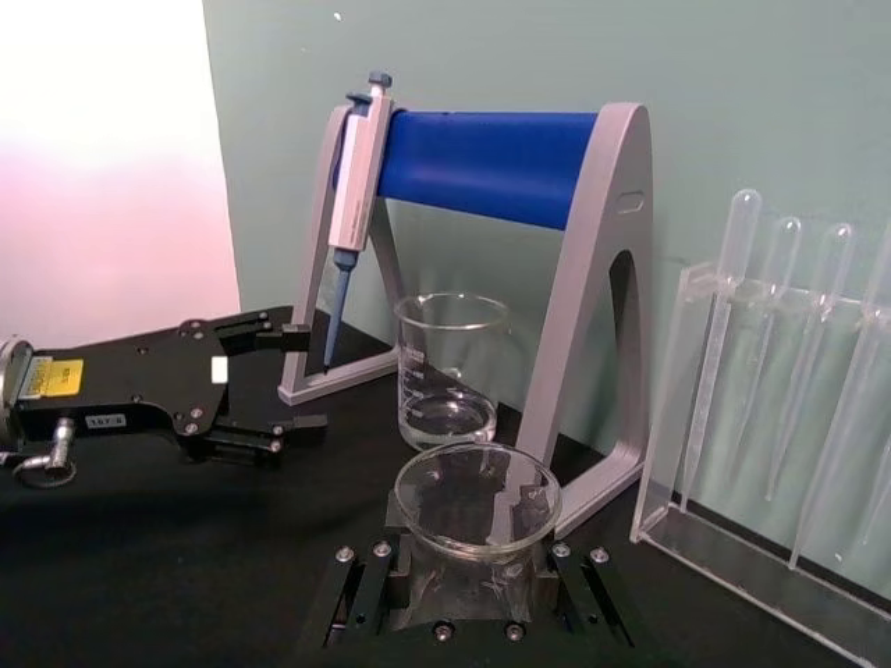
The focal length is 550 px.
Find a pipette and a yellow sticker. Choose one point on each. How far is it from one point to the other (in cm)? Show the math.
Pipette: at (369, 117), depth ≈ 41.4 cm
Yellow sticker: at (63, 382), depth ≈ 27.4 cm
Gap in the image plane ≈ 23.3 cm
Depth gap = 41.4 - 27.4 = 14.0 cm
Distance = sqrt(gap in the image plane^2 + depth gap^2) = sqrt(23.3^2 + 14.0^2) = 27.2 cm
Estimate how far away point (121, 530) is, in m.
0.360
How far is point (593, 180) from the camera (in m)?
0.294
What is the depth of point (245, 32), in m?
0.772
